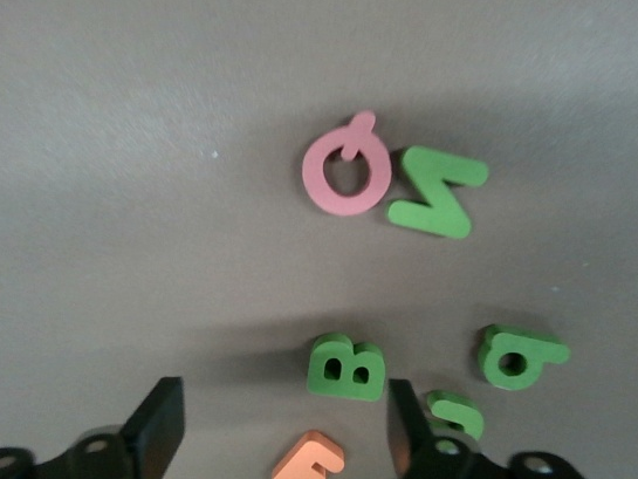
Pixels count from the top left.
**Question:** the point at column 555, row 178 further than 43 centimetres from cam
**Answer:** no

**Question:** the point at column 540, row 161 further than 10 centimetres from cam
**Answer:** yes

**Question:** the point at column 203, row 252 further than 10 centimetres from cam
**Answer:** yes

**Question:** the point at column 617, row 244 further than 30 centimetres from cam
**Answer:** no

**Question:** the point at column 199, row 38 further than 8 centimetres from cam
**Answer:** yes

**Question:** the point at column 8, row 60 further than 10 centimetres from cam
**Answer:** yes

